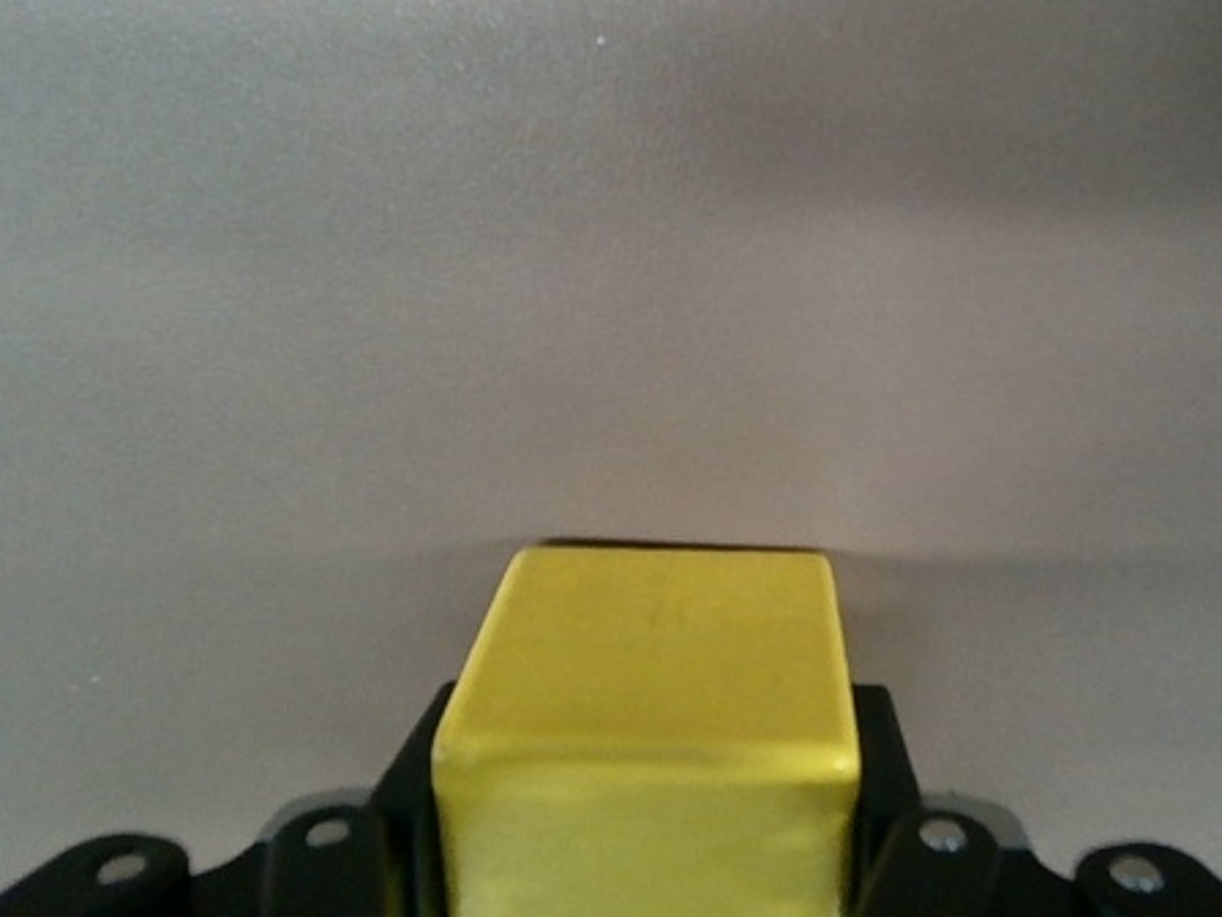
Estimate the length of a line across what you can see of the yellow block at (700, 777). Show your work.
Actual size ≈ 4.9 cm
Opposite edges: (435, 777), (857, 777)
Size in the image = 857 − 435 = 422 px
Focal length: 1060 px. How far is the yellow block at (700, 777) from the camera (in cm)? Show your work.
Distance from the camera = focal length × actual size ÷ size in the image = 1060 × 4.9 ÷ 422 = 12.3 cm
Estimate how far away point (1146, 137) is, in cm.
14.0
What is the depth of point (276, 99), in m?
0.147
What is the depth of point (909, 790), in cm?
12.7
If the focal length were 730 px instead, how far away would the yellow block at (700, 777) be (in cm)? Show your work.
Distance from the camera = focal length × actual size ÷ size in the image = 730 × 4.9 ÷ 422 = 8.5 cm
